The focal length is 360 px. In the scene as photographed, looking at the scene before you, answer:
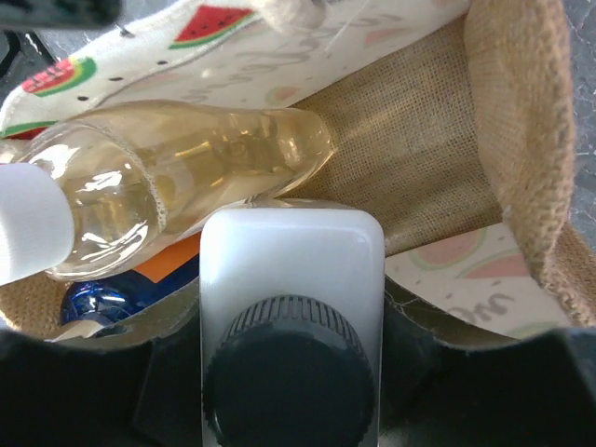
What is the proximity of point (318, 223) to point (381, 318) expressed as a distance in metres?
0.03

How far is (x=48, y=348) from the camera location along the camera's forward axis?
38 millimetres

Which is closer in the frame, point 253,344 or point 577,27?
point 253,344

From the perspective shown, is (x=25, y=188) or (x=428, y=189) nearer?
(x=25, y=188)

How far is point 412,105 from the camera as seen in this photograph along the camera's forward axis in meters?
0.21

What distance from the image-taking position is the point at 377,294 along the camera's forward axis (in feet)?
0.29

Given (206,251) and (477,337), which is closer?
(477,337)

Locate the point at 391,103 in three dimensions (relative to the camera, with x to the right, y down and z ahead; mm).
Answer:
(55, -71, 212)

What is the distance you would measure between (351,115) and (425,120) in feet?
0.14

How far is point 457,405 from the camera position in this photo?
57 millimetres

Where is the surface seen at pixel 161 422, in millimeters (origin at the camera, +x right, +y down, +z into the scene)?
(-25, 37, 67)

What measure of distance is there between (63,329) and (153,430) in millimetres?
114

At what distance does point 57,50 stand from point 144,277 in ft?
0.75

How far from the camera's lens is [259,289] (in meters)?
0.09

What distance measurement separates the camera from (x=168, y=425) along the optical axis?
70 mm

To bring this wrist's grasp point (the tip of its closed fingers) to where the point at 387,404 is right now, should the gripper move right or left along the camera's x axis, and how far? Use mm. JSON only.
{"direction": "right", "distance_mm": 24}

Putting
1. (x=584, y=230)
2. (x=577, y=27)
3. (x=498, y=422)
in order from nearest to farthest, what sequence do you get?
(x=498, y=422), (x=577, y=27), (x=584, y=230)

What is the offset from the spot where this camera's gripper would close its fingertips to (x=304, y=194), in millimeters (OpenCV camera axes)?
(7, -37, 95)

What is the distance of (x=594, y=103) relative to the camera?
0.18m

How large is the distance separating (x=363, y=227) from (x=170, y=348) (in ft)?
0.16

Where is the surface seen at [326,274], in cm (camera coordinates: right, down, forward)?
(0.7, 1.2, 8.7)

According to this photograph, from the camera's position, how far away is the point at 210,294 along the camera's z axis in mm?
90

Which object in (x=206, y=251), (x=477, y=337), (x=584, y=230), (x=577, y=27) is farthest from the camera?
(x=584, y=230)

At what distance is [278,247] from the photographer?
88mm

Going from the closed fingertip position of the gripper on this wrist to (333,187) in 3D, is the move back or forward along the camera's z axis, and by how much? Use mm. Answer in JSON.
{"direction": "forward", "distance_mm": 88}

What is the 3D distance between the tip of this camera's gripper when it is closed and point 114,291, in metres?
0.08

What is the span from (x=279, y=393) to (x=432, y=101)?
0.608 feet
